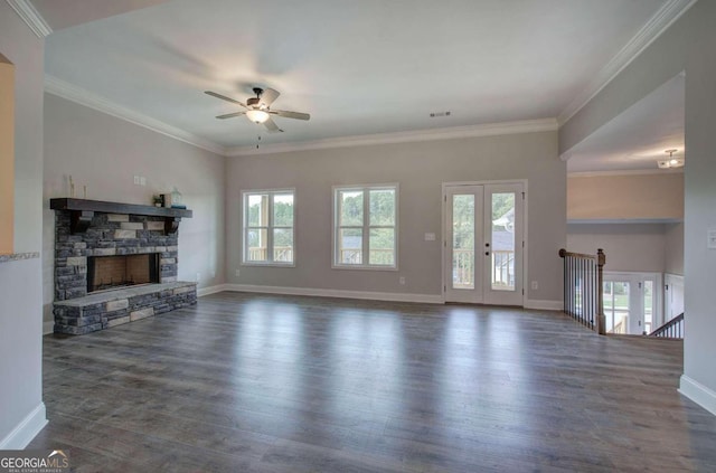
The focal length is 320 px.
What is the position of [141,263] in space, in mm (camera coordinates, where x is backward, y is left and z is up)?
(-5355, 3625, -450)

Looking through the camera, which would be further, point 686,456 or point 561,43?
point 561,43

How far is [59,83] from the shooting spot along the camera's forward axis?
385 cm

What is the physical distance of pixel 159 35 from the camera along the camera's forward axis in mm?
2926

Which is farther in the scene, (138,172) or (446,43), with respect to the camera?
(138,172)

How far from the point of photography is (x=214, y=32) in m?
2.88

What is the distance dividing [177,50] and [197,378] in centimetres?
310

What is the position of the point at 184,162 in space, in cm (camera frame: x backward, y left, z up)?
(-584, 318, 135)

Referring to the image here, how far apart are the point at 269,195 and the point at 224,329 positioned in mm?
3363

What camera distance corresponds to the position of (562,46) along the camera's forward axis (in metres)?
3.05

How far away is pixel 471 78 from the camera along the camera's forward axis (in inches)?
146

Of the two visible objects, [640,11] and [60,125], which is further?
[60,125]

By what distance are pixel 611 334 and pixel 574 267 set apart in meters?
1.22

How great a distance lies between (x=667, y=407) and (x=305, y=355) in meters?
2.82

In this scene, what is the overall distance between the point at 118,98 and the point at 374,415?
511 cm

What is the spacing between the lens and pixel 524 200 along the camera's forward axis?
528 cm

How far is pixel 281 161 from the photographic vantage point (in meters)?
6.56

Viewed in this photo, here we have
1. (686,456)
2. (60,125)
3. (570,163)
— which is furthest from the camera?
(570,163)

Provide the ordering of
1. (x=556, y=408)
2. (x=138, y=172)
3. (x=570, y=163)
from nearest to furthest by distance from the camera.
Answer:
1. (x=556, y=408)
2. (x=138, y=172)
3. (x=570, y=163)

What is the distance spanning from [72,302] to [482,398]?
4.66m

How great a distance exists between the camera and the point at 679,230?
705 cm

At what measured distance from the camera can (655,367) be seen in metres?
2.91

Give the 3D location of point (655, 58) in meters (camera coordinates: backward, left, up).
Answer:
(-2.76, -2.56, 1.53)
